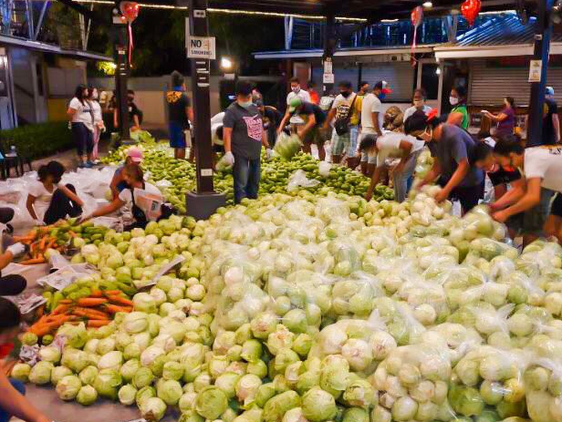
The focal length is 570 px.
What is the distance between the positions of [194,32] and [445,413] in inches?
223

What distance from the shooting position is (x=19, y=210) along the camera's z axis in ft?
26.5

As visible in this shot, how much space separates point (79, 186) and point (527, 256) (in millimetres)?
6704

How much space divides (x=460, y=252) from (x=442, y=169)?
2.14 meters

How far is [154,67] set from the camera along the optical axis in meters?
31.6

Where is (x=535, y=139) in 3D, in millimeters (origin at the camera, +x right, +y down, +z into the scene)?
(3831, -1074, 8392)

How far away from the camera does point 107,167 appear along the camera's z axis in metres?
10.2

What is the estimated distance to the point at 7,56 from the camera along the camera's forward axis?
19588 millimetres

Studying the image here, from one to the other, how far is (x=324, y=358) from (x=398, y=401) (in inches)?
17.1

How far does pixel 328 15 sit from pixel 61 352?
39.3 ft

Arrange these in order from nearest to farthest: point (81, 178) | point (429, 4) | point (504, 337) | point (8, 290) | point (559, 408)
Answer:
1. point (559, 408)
2. point (504, 337)
3. point (8, 290)
4. point (81, 178)
5. point (429, 4)

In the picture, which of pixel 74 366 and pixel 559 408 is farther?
pixel 74 366

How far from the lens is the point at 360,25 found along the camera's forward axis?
47.8 feet

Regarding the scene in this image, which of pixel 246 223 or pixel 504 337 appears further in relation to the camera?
pixel 246 223

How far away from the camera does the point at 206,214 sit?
23.6 ft

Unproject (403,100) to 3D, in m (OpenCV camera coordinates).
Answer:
(4.53, -4.06, 20.83)

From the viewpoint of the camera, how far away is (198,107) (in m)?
7.20

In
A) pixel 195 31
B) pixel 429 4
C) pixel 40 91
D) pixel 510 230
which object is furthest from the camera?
pixel 40 91

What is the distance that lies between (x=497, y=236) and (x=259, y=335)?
2452 mm

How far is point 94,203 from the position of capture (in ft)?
26.3

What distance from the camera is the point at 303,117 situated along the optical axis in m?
11.0

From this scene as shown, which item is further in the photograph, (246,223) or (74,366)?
(246,223)

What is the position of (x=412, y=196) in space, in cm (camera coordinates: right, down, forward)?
(140, -15, 596)
